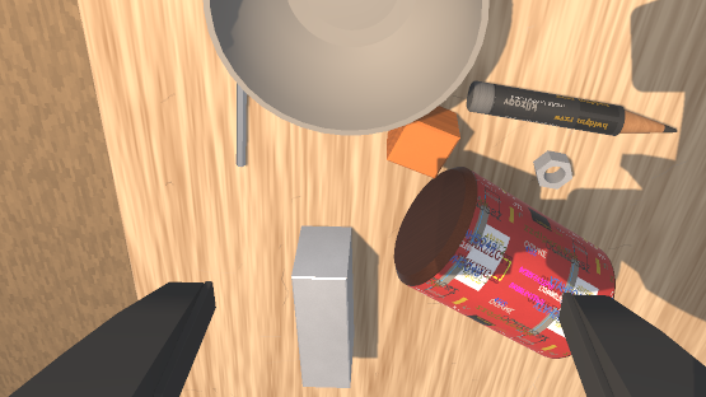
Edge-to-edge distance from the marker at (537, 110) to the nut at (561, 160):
0.9 inches
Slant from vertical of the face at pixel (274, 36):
41 deg
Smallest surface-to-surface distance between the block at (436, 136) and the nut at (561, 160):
2.3 inches
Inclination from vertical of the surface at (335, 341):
90 deg
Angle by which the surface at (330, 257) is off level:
90 deg
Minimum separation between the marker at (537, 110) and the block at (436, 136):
0.3 inches
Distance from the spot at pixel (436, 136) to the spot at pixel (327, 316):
5.4 inches
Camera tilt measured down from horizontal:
52 deg
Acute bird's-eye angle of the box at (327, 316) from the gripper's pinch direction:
90 deg
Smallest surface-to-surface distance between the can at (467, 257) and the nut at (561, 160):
0.5 inches
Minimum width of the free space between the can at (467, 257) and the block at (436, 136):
0.4 inches
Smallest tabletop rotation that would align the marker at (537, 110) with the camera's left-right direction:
9 deg
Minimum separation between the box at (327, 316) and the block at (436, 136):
2.9 inches
